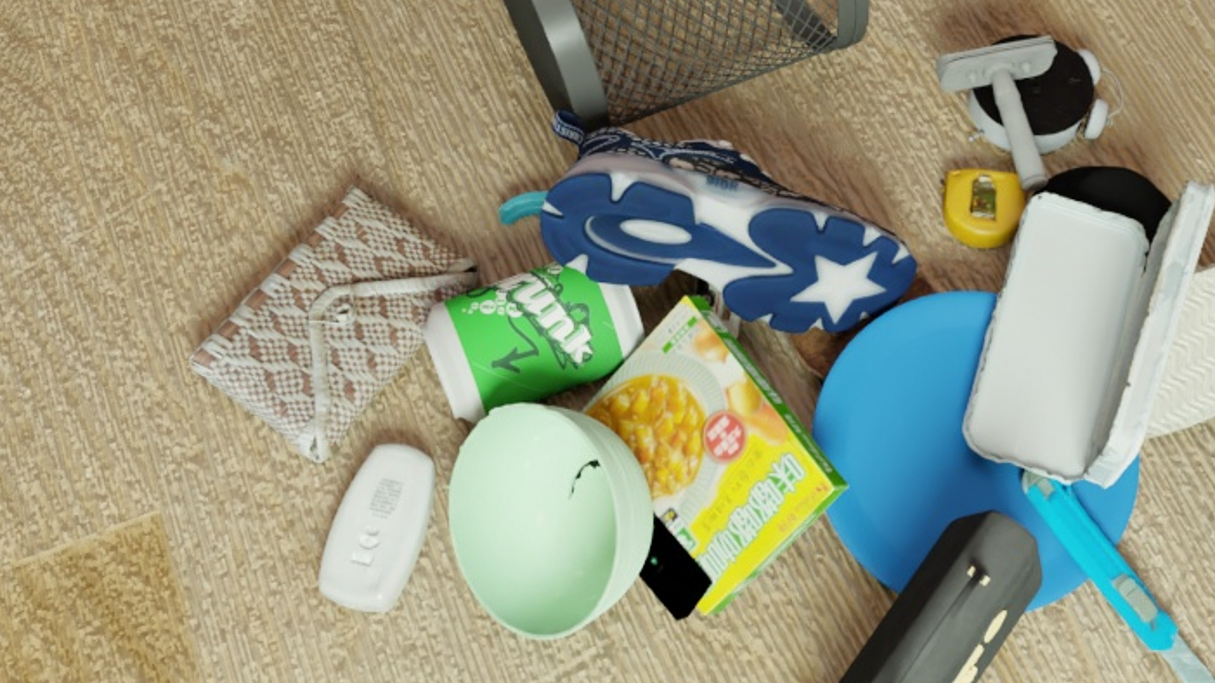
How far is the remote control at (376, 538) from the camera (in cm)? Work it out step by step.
Edges: (409, 444), (350, 609)
Physical span across the view ~ 11.7 cm
Span in pixels = sqrt((409 - 350)**2 + (609 - 444)**2) = 175 px
Focal length ~ 1590 px
Depth = focal length * physical span / span in pixels = 1590 * 11.7 / 175 = 106.3 cm
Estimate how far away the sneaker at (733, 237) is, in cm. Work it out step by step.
Edges: (510, 199), (895, 303)
Physical span across the view ~ 27.9 cm
Span in pixels = sqrt((895 - 510)**2 + (303 - 199)**2) = 399 px
Depth = focal length * physical span / span in pixels = 1590 * 27.9 / 399 = 111.2 cm
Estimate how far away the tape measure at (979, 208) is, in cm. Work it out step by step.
Edges: (943, 207), (1024, 207)
Physical span across the view ~ 6.1 cm
Span in pixels = 1024 - 943 = 81 px
Depth = focal length * physical span / span in pixels = 1590 * 6.1 / 81 = 119.7 cm
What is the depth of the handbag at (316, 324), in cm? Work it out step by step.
Edges: (415, 225), (254, 416)
Physical span across the view ~ 17.8 cm
Span in pixels = sqrt((415 - 254)**2 + (416 - 225)**2) = 250 px
Depth = focal length * physical span / span in pixels = 1590 * 17.8 / 250 = 113.2 cm
